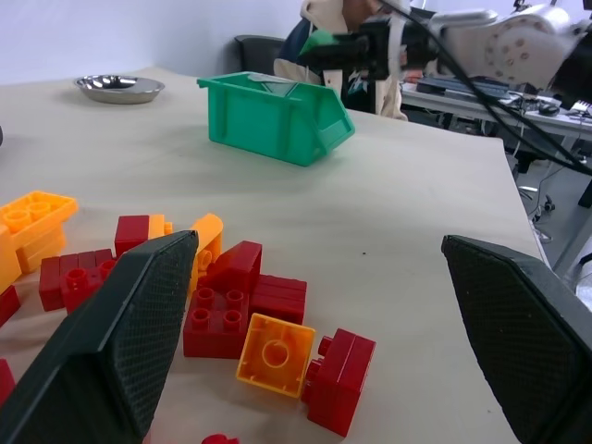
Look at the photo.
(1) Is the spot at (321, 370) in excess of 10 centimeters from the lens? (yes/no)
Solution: Yes.
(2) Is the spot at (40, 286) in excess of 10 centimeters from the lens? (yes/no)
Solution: Yes.
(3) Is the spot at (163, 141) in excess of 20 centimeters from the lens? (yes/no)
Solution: Yes.
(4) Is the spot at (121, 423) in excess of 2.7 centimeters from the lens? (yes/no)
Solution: Yes.
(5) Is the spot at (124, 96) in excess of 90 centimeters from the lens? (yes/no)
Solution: No.
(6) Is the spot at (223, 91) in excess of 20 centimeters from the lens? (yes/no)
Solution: Yes.
